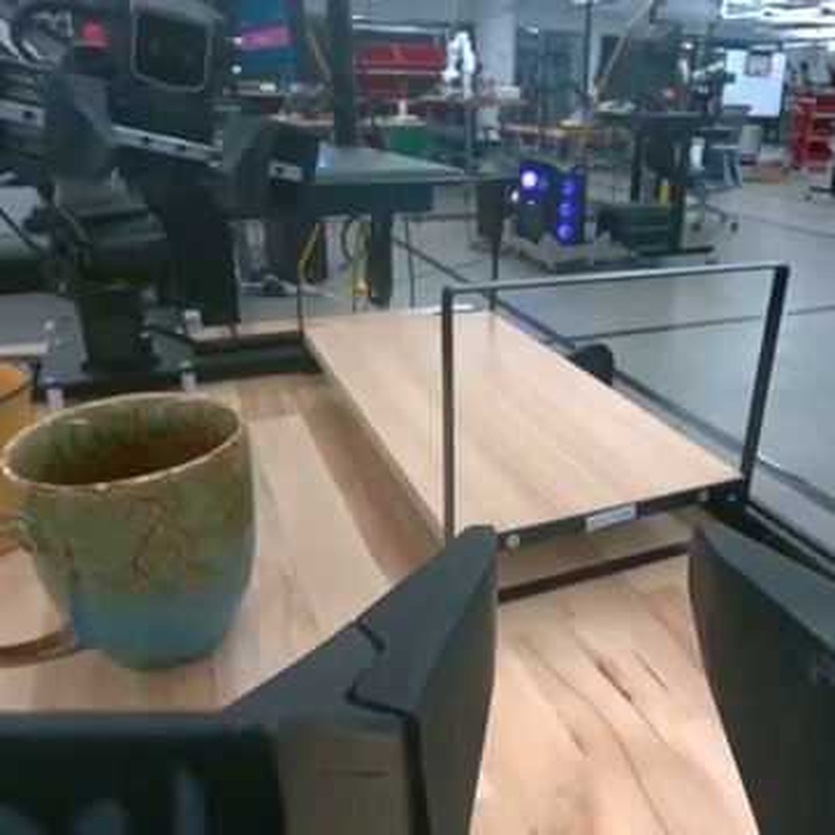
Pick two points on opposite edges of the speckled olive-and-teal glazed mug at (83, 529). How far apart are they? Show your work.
Real span ≈ 11.6 cm
Edge pixels: (83, 407), (83, 648)
Span in the image = 648 − 407 = 241 px
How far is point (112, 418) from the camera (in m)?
0.38
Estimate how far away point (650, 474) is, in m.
0.48
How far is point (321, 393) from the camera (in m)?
0.70
